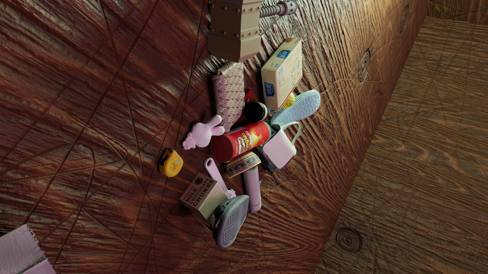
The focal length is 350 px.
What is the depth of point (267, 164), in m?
1.310
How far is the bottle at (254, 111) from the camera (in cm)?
108.8
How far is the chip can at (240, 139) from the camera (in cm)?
105.7
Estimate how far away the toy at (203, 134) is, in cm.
91.7
